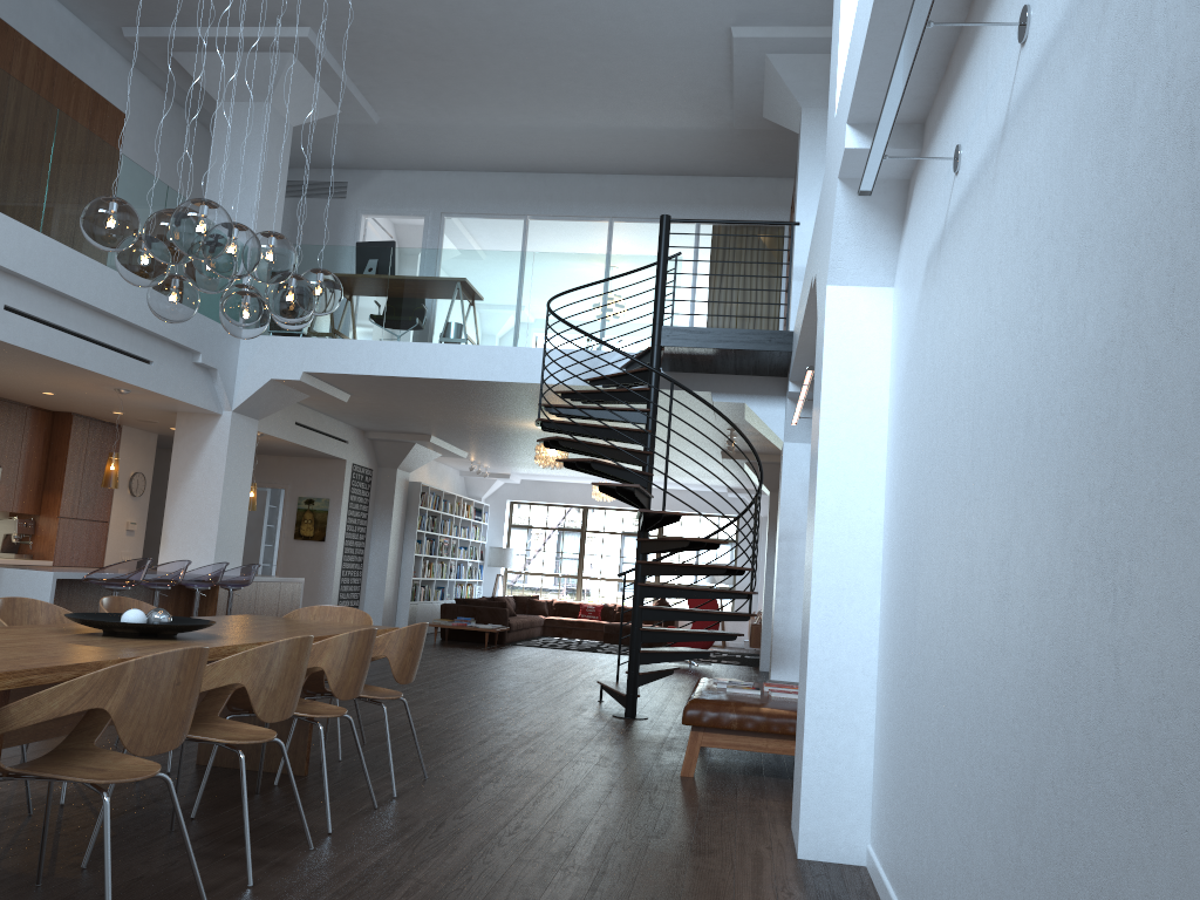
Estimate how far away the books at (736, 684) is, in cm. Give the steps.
Opposite edges: (714, 683), (753, 684)
Actual size ≈ 27.0 cm
Apparent size = √((753 − 714)² + (684 − 683)²) = 39 px
Focal length ≈ 1040 px
Depth = focal length × actual size / apparent size = 1040 × 27.0 / 39 = 720.0 cm
